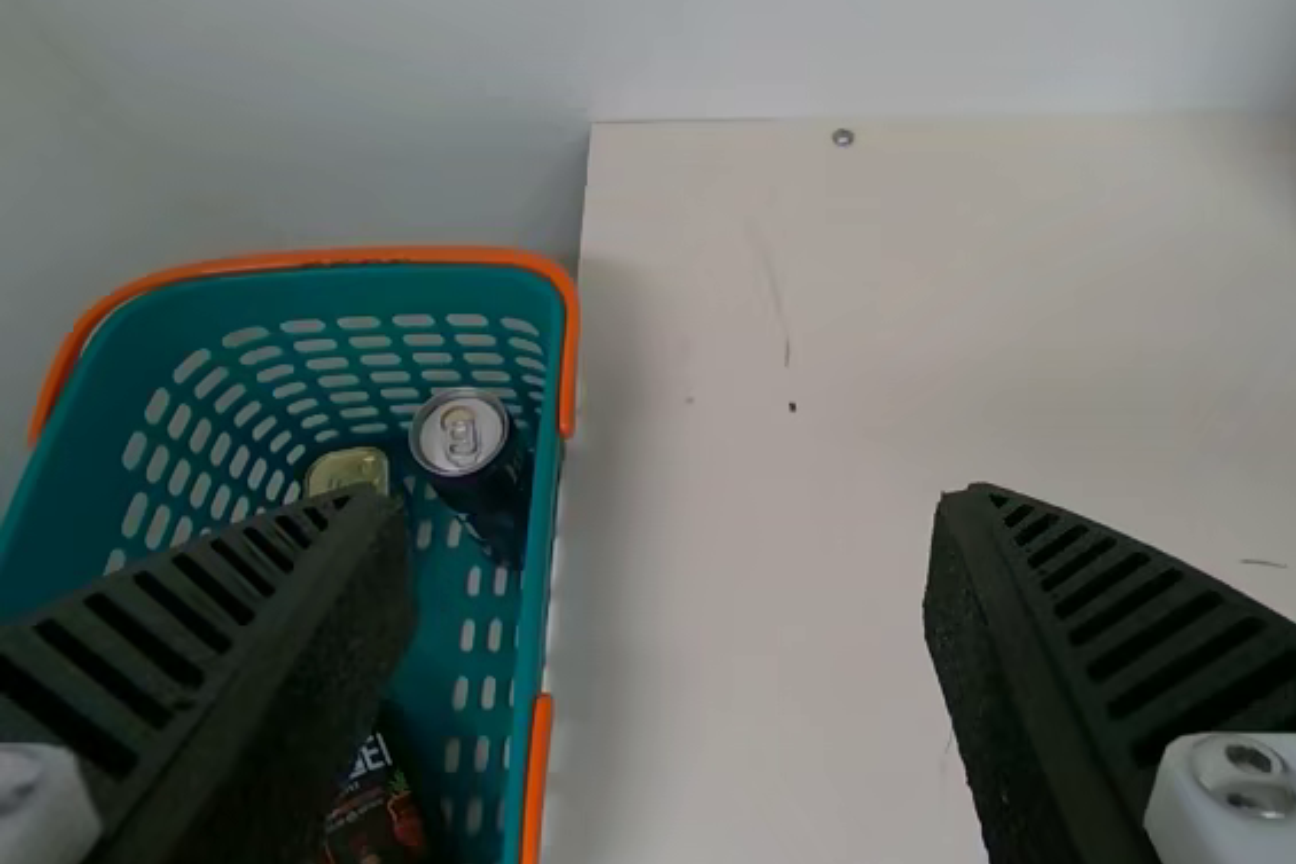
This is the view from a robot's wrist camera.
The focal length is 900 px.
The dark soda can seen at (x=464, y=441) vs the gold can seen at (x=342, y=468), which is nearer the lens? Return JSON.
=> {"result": "dark soda can"}
